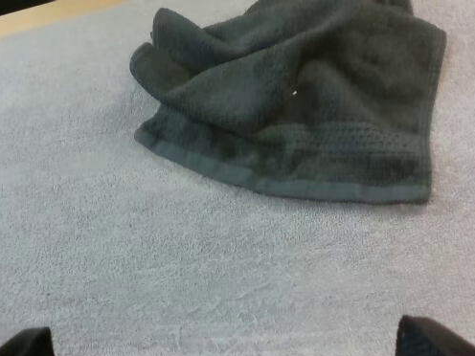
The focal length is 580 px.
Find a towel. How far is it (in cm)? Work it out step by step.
Position in the image: (294, 98)
Edges: (161, 101), (433, 101)
Size in pixels = 433 - 161 = 272 px
Physical size ~ 22.5 cm
Depth = focal length * physical size / size in pixels = 580 * 22.5 / 272 = 48.0 cm
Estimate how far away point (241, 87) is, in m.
0.49
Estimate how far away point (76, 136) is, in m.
0.59
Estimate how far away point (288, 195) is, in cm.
46.3
